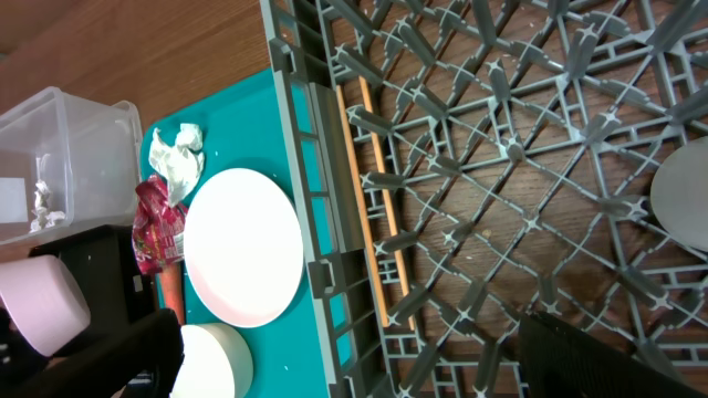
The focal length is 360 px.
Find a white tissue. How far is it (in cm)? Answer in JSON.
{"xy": [178, 165], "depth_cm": 45.9}
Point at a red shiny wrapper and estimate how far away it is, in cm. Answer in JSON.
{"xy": [158, 222], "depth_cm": 48.7}
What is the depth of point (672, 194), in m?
0.231
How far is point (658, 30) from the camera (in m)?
0.240
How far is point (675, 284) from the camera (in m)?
0.245
